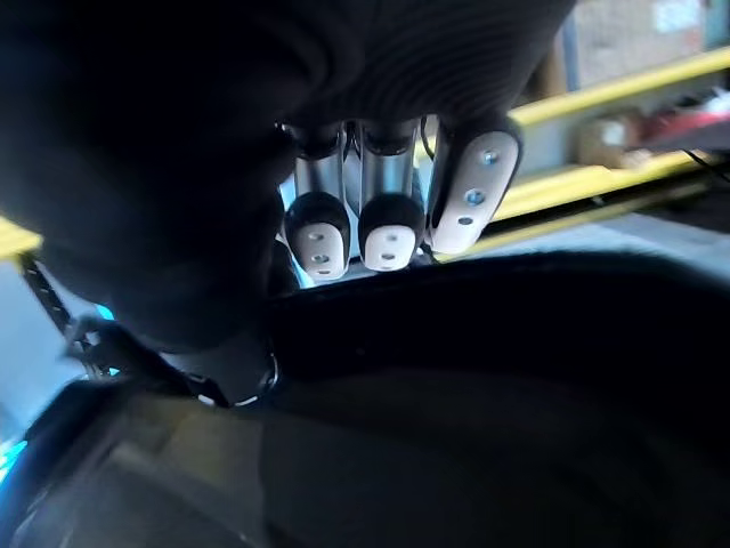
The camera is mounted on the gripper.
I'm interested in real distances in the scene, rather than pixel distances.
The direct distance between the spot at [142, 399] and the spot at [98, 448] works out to 0.8 in.
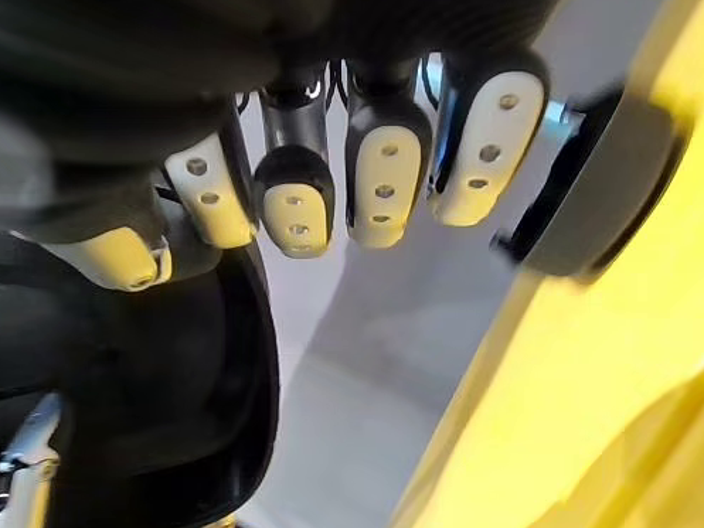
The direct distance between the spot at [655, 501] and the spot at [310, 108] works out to 8.3 in.
